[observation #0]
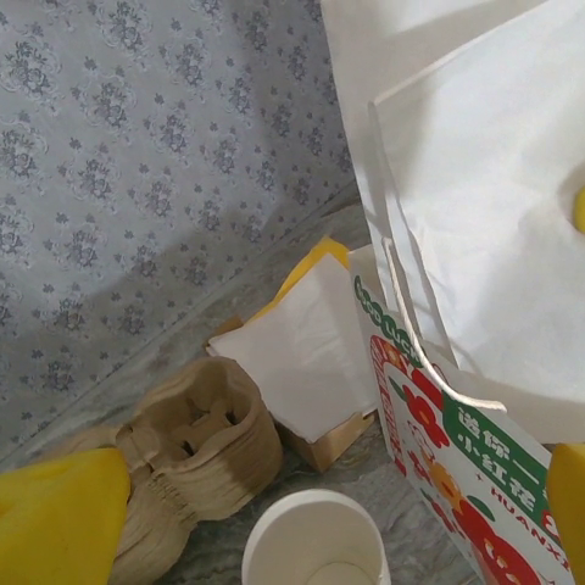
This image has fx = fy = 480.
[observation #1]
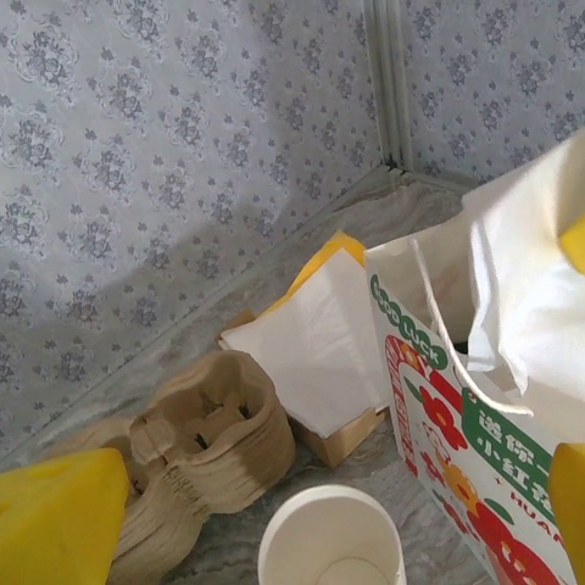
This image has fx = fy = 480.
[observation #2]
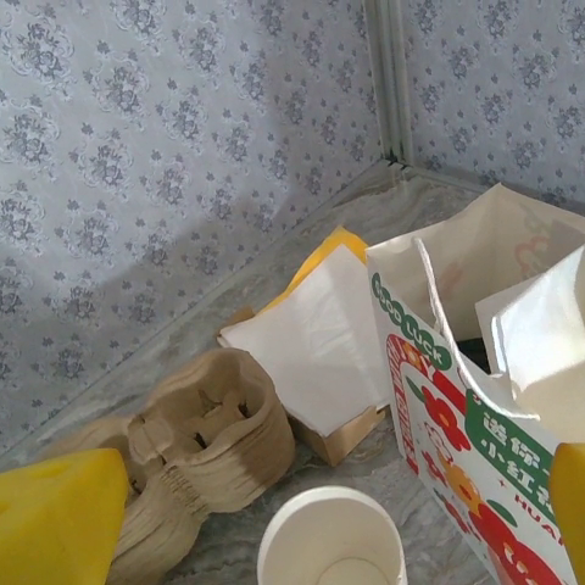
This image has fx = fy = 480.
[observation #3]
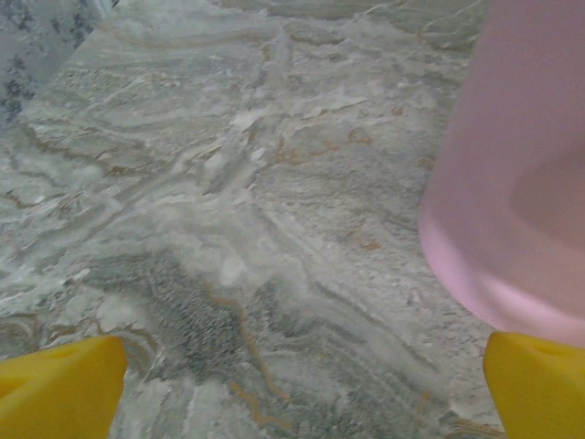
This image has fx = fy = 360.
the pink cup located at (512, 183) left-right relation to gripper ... Right.
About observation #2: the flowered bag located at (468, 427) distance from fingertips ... 19.8 centimetres.
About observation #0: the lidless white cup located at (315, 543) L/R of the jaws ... Left.
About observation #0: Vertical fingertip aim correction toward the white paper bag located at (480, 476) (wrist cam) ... Down.
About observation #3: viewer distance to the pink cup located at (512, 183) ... 10.4 centimetres.
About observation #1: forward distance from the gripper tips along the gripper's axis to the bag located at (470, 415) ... 13.9 centimetres.
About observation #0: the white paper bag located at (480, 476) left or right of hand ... Right.
